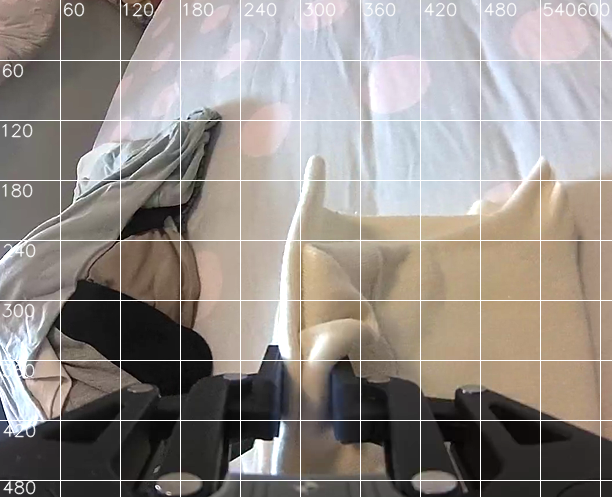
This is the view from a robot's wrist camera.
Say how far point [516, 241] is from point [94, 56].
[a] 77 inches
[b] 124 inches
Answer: [a]
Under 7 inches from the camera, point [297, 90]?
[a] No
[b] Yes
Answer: [a]
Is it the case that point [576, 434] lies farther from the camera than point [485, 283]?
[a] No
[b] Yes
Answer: [a]
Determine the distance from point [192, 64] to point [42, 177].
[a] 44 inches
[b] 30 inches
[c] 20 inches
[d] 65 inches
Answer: [a]
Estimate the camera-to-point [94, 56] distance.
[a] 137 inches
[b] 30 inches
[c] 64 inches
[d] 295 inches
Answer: [c]
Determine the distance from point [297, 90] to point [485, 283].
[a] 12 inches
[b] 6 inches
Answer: [a]
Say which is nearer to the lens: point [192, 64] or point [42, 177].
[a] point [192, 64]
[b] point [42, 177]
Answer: [a]
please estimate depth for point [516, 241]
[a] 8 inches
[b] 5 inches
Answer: [a]
